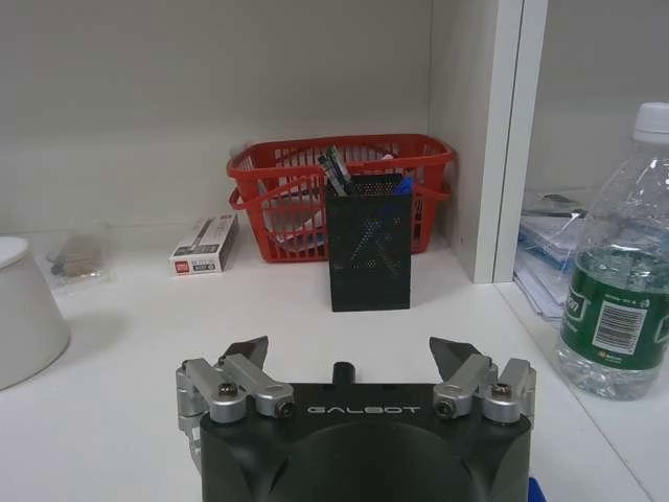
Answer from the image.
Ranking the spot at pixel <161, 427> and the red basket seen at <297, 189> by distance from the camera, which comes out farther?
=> the red basket seen at <297, 189>
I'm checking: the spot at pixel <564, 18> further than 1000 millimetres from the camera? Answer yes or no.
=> No
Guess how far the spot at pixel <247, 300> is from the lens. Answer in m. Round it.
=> Somewhere near 0.41 metres.
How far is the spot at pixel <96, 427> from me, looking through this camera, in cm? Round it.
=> I'd estimate 27 centimetres.
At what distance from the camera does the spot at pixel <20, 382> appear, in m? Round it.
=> I'd say 0.32 metres.
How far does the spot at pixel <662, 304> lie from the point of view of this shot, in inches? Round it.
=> Approximately 9 inches.
